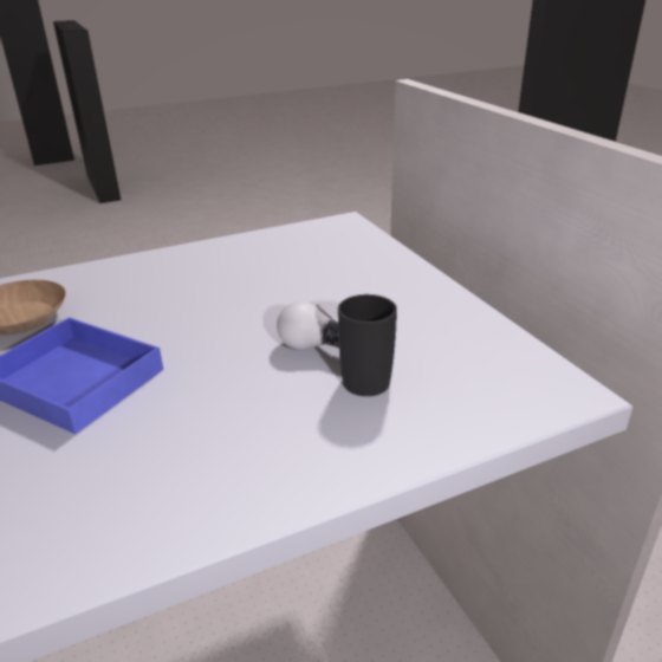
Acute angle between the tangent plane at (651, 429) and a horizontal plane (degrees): 90°
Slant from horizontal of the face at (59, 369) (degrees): 0°
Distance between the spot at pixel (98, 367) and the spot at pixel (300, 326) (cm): 20.1 cm
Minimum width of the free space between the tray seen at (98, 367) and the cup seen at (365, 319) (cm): 17.3 cm
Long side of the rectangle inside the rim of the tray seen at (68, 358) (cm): 11.9 cm
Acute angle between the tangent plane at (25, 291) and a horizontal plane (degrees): 47°
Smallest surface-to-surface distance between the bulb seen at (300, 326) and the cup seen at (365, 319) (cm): 1.1 cm
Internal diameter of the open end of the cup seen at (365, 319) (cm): 4.7 cm
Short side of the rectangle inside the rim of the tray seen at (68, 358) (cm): 10.3 cm
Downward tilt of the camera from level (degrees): 31°
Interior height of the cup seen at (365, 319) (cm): 7.2 cm
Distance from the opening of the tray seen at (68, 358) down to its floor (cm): 2.3 cm
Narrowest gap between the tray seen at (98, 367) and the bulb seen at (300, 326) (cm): 11.4 cm
